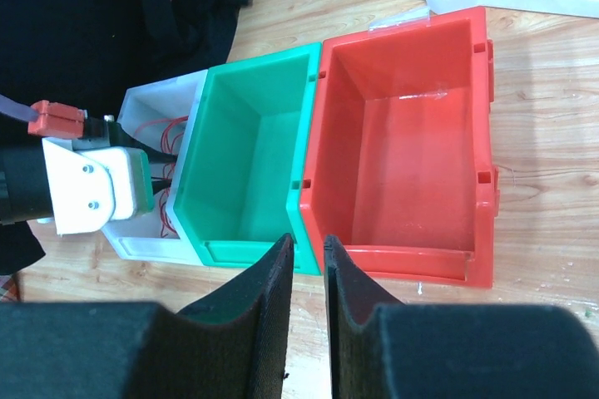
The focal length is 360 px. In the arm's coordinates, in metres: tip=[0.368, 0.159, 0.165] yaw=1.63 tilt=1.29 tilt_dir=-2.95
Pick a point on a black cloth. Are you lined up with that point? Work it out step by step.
Black cloth: pixel (66, 51)
Going straight down, the gripper lands at: (400, 290)
Error right in the image ≈ -0.290 m
Error up in the image ≈ 0.236 m
Image right, in the arm's axes = (cos(yaw), sin(yaw)) = (cos(1.63), sin(1.63)) = (-0.059, 0.998)
Image up, in the arm's axes = (-sin(yaw), cos(yaw)) = (-0.998, -0.059)
Move = error right × image right + error up × image up = -0.290 × (-0.059, 0.998) + 0.236 × (-0.998, -0.059) = (-0.218, -0.303) m
Goal = tip + move = (0.368, 0.159) + (-0.218, -0.303) = (0.150, -0.144) m
Distance to move = √((-0.218)² + (-0.303)²) = 0.373 m
Lined up (within 0.02 m)? 0.373 ≥ 0.02, so no
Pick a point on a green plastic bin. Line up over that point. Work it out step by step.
Green plastic bin: pixel (235, 205)
Going straight down, the gripper lands at: (400, 290)
Error right in the image ≈ -0.153 m
Error up in the image ≈ 0.088 m
Image right, in the arm's axes = (cos(yaw), sin(yaw)) = (cos(1.63), sin(1.63)) = (-0.059, 0.998)
Image up, in the arm's axes = (-sin(yaw), cos(yaw)) = (-0.998, -0.059)
Move = error right × image right + error up × image up = -0.153 × (-0.059, 0.998) + 0.088 × (-0.998, -0.059) = (-0.079, -0.158) m
Goal = tip + move = (0.368, 0.159) + (-0.079, -0.158) = (0.289, 0.001) m
Distance to move = √((-0.079)² + (-0.158)²) = 0.177 m
Lined up before moving (within 0.02 m)? 0.177 ≥ 0.02, so no
